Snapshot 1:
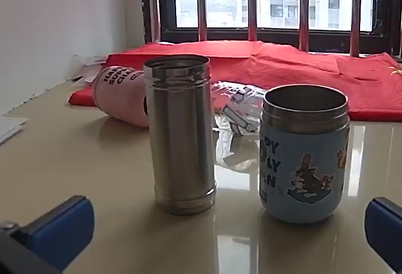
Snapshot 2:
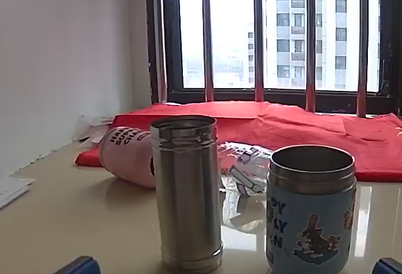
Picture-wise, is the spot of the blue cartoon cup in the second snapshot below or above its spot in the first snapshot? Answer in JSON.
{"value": "below"}
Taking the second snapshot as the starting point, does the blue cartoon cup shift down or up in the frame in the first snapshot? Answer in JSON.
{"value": "up"}
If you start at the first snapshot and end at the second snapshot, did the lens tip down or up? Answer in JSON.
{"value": "up"}
